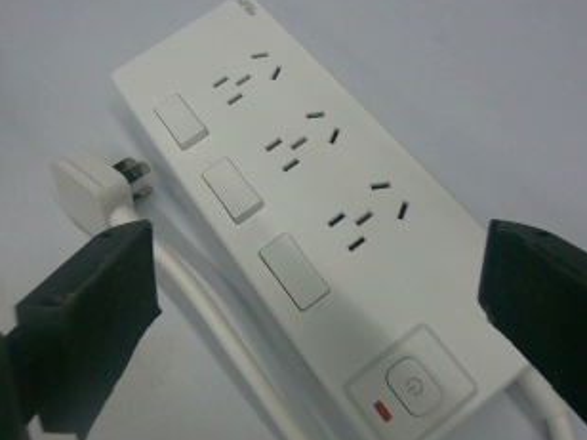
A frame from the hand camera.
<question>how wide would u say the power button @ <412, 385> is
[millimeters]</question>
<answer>12 millimeters, roughly.</answer>
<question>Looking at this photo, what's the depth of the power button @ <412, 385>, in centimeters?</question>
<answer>It's about 14.1 centimeters away.</answer>
